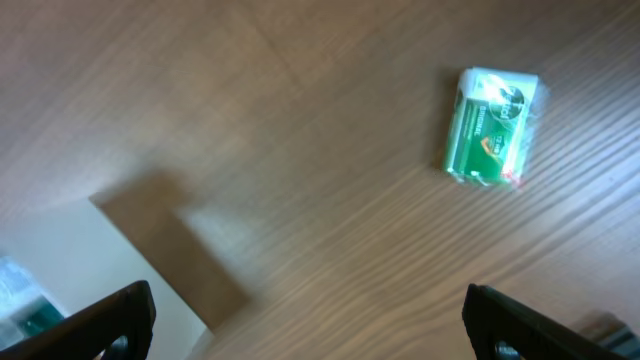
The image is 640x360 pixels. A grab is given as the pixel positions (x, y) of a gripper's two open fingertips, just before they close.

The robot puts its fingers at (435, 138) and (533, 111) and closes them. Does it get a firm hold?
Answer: Yes

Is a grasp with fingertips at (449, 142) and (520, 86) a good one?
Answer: No

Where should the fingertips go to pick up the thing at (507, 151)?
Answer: [[438, 122], [540, 135]]

